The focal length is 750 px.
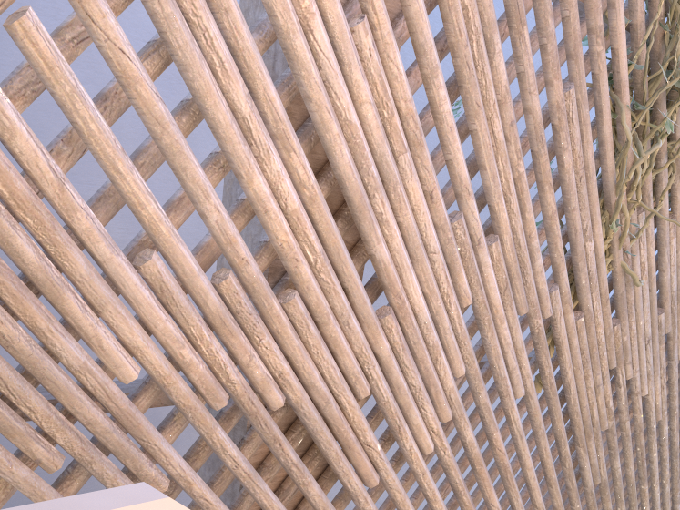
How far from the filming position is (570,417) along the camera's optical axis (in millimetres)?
2130

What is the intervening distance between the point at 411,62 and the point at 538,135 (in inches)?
73.1

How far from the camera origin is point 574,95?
5.63ft

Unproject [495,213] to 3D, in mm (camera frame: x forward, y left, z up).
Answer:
(1610, -306, 72)

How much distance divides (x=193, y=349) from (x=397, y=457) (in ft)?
2.32

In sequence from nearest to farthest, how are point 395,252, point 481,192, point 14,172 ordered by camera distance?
point 14,172, point 395,252, point 481,192

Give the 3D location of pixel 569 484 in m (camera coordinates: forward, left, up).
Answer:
(2.22, -0.70, -0.67)

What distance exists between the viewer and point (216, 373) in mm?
1134

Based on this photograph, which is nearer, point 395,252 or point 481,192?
point 395,252

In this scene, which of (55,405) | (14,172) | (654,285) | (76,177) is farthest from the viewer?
(76,177)

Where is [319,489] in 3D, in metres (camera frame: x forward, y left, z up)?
(1.34, 0.04, -0.41)

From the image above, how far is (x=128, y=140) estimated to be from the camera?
267cm

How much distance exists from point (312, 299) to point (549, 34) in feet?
2.33

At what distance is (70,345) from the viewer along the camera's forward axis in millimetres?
937

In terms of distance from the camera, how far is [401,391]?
1473 mm

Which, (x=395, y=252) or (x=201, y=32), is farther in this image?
(x=395, y=252)

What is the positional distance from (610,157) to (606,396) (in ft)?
2.36

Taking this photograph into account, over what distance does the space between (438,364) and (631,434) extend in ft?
4.66

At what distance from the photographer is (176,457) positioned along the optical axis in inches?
42.5

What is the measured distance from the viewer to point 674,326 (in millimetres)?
2502

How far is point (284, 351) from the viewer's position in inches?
48.8

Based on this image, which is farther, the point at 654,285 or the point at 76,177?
the point at 76,177

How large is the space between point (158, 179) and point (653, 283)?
1.61 metres
